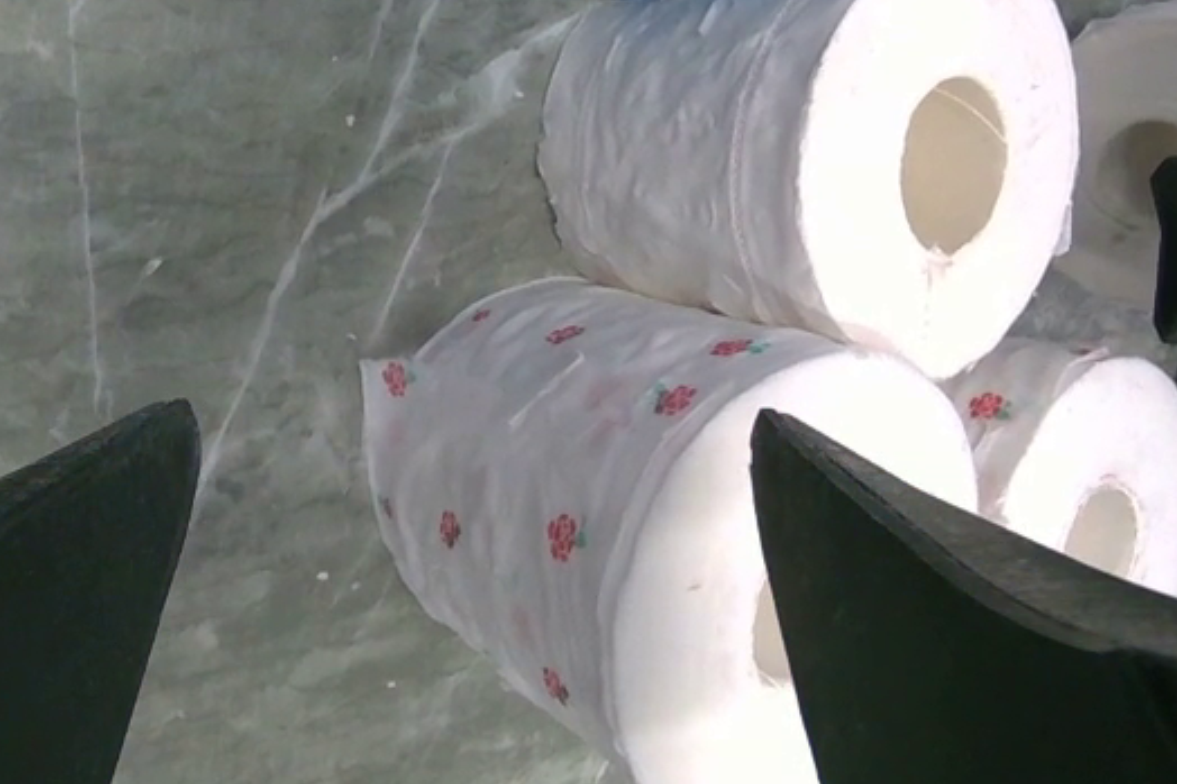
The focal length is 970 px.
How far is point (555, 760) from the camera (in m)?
0.329
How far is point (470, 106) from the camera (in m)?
0.272
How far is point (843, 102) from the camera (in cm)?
20.4
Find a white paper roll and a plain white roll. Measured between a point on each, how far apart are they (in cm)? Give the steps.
White paper roll: at (562, 418), depth ~ 20.9 cm
Plain white roll: at (807, 151), depth ~ 20.1 cm
Gap across the image ~ 7.5 cm
Depth gap = 20.9 - 20.1 = 0.8 cm
Distance = sqrt(gap across the image**2 + depth gap**2) = sqrt(7.5**2 + 0.8**2) = 7.5 cm
